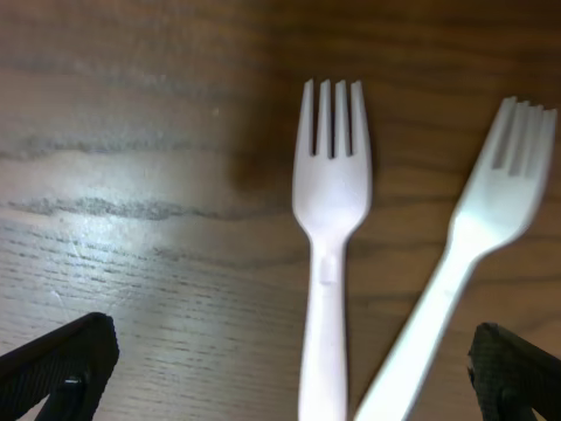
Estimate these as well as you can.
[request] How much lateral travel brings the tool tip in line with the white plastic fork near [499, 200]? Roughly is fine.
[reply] 7 centimetres to the right
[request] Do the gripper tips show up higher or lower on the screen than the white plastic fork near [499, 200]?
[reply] lower
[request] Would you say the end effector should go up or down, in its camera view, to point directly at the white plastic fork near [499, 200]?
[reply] up
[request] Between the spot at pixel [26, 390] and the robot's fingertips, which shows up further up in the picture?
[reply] the robot's fingertips
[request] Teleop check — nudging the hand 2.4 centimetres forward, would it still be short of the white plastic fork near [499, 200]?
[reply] yes
